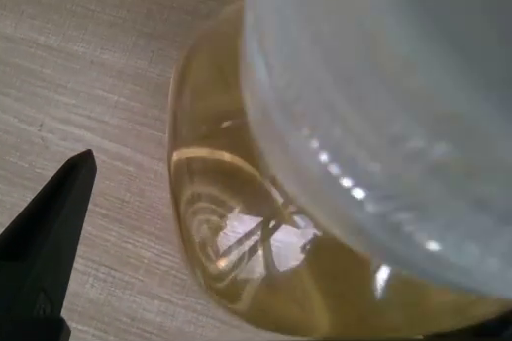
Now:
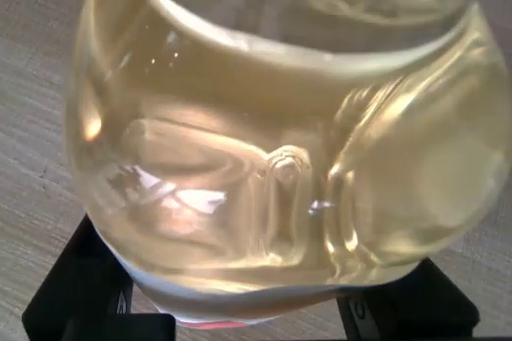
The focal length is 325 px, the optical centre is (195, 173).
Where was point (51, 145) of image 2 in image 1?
[44, 101]
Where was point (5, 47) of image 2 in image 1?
out of view
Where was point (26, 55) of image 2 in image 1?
[13, 20]
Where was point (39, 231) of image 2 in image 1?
[42, 178]
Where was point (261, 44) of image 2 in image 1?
out of view
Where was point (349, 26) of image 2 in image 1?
out of view
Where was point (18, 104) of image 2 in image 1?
[11, 66]
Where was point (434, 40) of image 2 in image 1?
out of view
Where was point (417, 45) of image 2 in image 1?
out of view
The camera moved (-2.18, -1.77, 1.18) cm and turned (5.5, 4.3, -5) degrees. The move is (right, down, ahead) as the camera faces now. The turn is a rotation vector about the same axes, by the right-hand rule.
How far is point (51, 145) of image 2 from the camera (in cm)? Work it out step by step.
Match in image 1: (44, 101)
Lens distortion: small
Corrected for the turn = (44, 101) rotated by (-5.5, -4.3, 5) degrees = (22, 117)
Disparity in x = 22 − 51 = -29 px
Pixels from centre = 22 − 195 = -173 px
Depth = (focal length × move right − pixels from centre × move ahead) ÷ disparity = (325 × (-2.18) − (-173) × 1.18) ÷ (-29) = (-708.5 − (-204.14)) ÷ (-29) = -504.36 ÷ (-29) = 17.4 cm
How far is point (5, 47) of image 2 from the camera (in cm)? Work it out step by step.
Match in image 1: out of view, so can't triangulate
Depth ≈ 19.6 cm
